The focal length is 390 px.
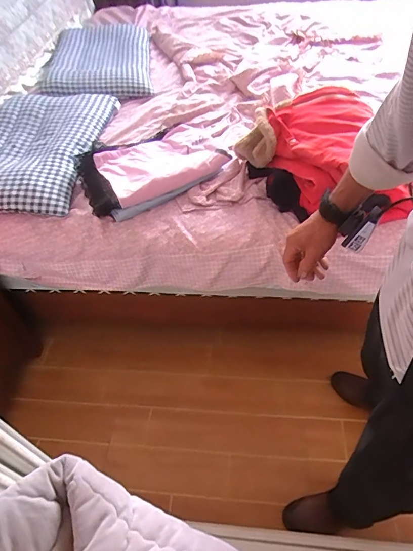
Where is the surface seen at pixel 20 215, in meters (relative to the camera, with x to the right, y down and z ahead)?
(-0.489, -0.158, 1.031)

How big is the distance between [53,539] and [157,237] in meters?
0.703

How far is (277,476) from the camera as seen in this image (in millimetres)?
1153

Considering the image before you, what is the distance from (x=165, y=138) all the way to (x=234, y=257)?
0.448 meters

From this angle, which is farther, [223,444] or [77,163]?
[223,444]

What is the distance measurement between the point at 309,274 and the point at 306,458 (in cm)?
76.2

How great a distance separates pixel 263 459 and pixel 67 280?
79.7 cm

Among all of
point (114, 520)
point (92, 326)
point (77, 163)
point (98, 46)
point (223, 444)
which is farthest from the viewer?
point (98, 46)

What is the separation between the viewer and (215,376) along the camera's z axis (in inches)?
53.74

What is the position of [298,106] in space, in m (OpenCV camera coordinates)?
(0.242, -0.442, 1.028)

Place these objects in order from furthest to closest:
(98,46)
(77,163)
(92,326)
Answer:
(98,46) → (92,326) → (77,163)

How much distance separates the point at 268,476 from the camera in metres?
1.155

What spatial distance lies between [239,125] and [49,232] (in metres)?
0.694

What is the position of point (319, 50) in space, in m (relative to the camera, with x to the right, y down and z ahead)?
(0.453, -0.906, 1.579)

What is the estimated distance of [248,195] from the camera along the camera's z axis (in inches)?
42.63

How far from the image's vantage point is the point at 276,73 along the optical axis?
1.435m

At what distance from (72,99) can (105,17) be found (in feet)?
2.263

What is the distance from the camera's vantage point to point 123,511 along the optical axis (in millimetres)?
488

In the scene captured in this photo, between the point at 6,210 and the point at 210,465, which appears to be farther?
the point at 210,465

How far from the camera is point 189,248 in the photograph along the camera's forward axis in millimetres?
1031

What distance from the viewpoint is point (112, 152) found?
1.129 meters

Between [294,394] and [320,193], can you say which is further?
[294,394]

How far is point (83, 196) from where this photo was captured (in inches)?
43.63
